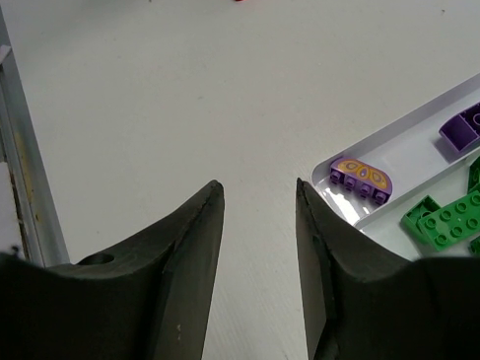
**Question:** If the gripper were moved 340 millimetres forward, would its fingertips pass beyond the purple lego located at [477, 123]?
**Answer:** Yes

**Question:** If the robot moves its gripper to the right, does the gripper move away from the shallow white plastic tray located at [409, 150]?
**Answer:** No

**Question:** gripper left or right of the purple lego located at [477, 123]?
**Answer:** Left

